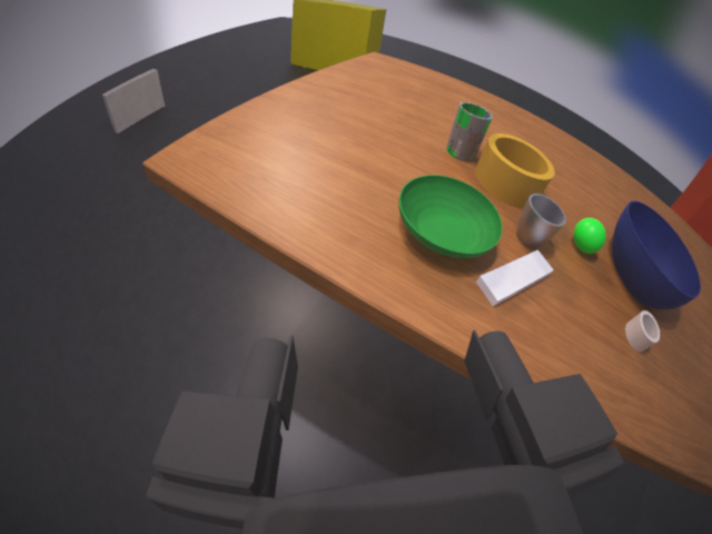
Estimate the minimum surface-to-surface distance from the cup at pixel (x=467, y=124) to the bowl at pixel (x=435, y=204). about 9.0 centimeters
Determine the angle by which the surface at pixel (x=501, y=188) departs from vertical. about 0 degrees
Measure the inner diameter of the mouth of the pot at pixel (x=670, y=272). about 15.3 centimeters
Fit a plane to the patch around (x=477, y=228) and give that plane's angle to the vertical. about 58 degrees
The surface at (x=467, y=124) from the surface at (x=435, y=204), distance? about 12.5 centimeters
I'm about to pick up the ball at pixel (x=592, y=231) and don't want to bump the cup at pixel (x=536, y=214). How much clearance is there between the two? about 4.3 centimeters
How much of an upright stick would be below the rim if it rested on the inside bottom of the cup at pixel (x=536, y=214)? about 4.4 centimeters
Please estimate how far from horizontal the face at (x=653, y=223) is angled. about 83 degrees
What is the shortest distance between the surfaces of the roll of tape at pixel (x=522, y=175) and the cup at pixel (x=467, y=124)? about 0.8 centimeters
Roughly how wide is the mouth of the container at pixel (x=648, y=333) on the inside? about 3.1 centimeters
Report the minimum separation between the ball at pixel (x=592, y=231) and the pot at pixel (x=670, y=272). about 2.3 centimeters
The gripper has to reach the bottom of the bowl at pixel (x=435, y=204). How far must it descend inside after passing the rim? about 2.5 centimeters
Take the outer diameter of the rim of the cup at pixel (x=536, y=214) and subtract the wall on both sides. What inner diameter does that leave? about 4.2 centimeters
